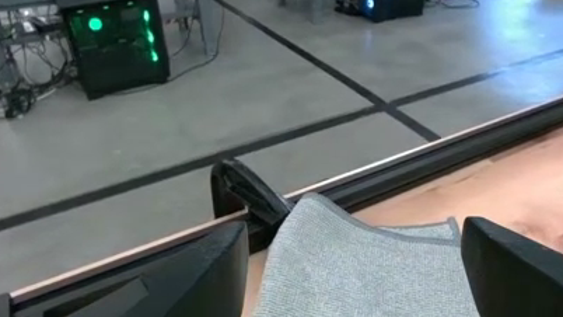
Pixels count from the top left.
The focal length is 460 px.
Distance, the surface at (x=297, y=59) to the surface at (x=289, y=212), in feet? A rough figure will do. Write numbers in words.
eight feet
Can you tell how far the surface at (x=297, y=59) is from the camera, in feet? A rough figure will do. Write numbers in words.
nine feet
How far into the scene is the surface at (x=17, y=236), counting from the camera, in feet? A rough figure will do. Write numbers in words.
five feet
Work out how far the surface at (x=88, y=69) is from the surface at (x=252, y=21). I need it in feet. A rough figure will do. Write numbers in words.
five feet
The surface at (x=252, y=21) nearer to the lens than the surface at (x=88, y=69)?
no
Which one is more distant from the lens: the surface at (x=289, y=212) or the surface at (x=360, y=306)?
the surface at (x=289, y=212)
